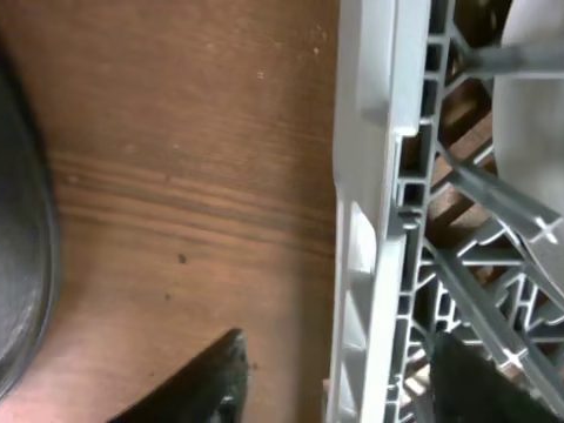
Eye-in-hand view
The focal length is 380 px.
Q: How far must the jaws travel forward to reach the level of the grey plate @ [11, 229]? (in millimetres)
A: The grey plate @ [11, 229]: 109 mm.
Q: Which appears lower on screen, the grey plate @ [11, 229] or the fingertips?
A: In the picture, the fingertips appear lower than the grey plate @ [11, 229].
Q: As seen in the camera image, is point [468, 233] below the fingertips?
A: No.
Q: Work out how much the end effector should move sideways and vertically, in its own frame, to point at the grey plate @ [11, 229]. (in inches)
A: You'd move 7.0 in to the left and 0.9 in down.
